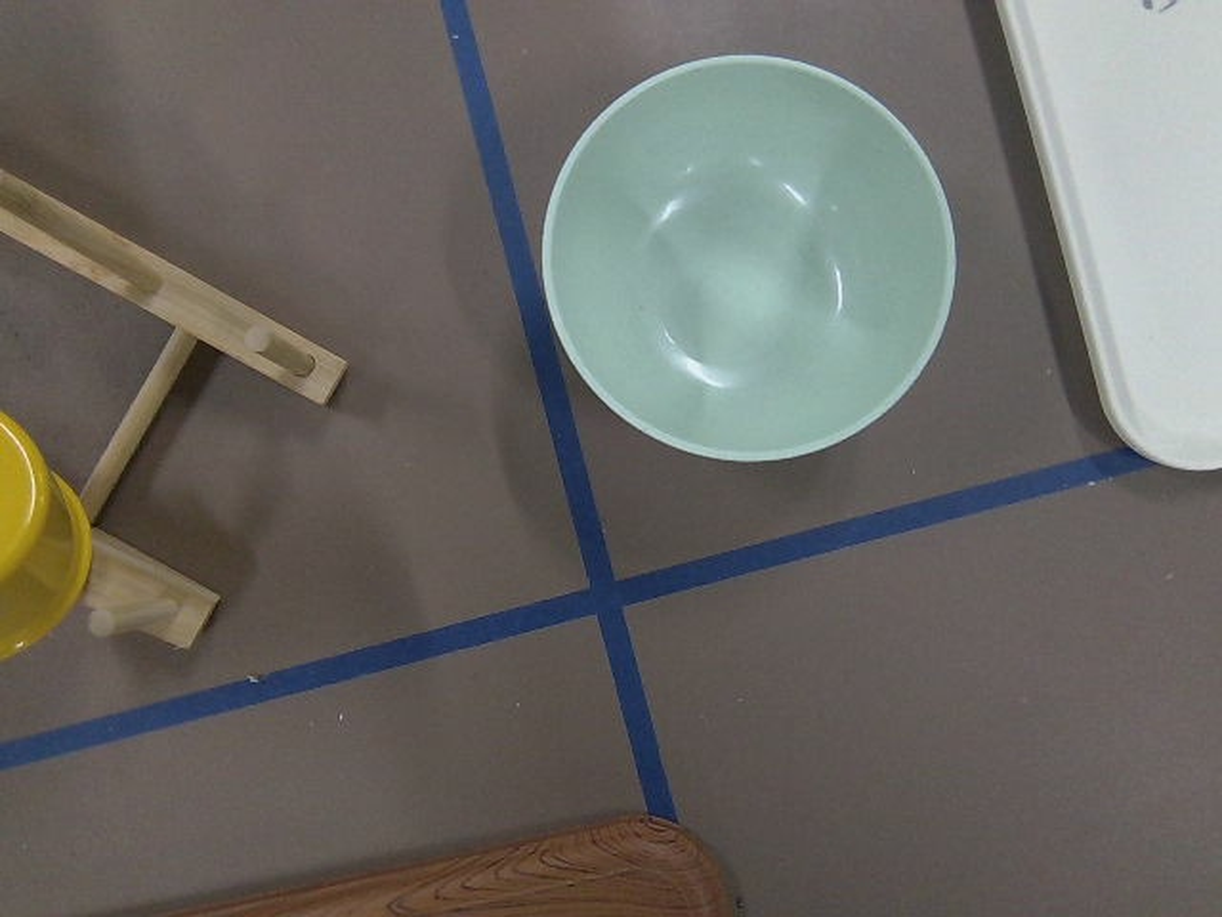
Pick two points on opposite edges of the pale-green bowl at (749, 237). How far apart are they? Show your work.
True span: about 13.3 cm
Edge pixels: (543, 257), (953, 257)
Span in the image = 953 - 543 = 410 px
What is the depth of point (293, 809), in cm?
33.3
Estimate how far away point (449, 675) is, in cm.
33.7
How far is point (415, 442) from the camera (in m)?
0.342
